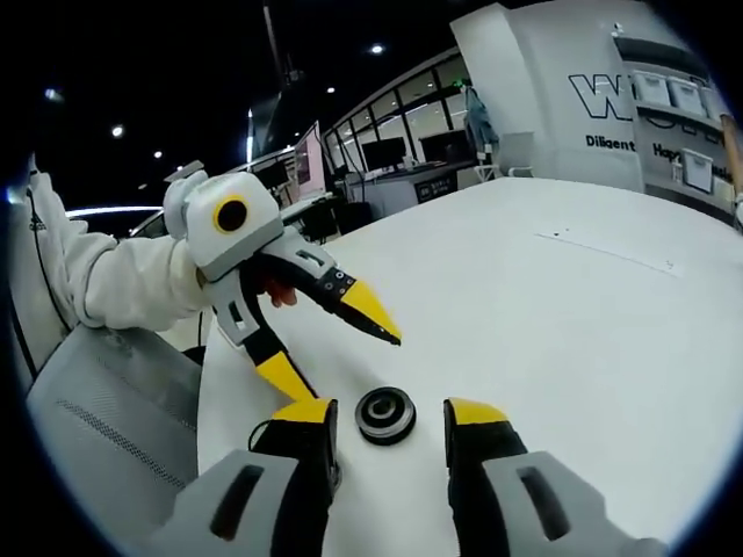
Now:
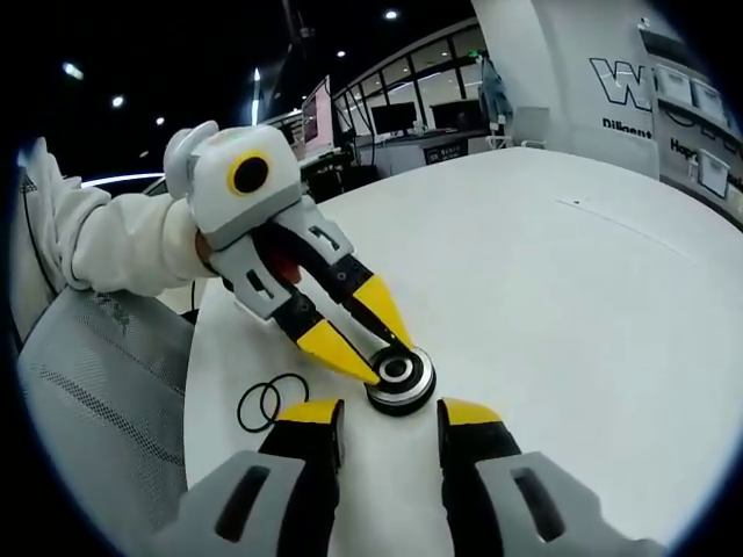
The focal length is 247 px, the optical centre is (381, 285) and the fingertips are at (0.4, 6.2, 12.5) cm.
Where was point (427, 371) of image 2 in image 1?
[408, 409]
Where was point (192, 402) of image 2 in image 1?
[201, 436]
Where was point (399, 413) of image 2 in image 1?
[387, 443]
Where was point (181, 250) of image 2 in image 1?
[186, 283]
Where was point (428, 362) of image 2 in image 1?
[409, 402]
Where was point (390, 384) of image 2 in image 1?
[377, 420]
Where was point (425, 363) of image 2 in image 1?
[406, 403]
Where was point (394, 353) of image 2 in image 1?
[379, 395]
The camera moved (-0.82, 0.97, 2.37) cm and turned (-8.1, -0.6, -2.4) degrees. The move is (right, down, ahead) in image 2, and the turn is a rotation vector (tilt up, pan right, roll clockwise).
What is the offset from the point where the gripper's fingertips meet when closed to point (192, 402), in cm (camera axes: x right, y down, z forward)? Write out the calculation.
Match in image 1: (201, 436)
Lens distortion: too large to triangulate
Depth ≈ 16.4 cm
Right of the camera ≈ -18.2 cm
Down from the camera ≈ 11.2 cm
Offset = (right, down, depth) - fingertips = (-18.2, 11.2, 16.4) - (0.4, 6.2, 12.5) = (-18.6, 5.0, 3.9) cm
Is that point where the fingertips would close? no
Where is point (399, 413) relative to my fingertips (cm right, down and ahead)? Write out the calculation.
Match in image 1: (387, 443)
Lens distortion: too large to triangulate
Depth ≈ 13.0 cm
Right of the camera ≈ 1.1 cm
Down from the camera ≈ 7.5 cm
Offset = (right, down, depth) - fingertips = (1.1, 7.5, 13.0) - (0.4, 6.2, 12.5) = (0.7, 1.3, 0.5) cm
Is that point where the fingertips would close? maybe
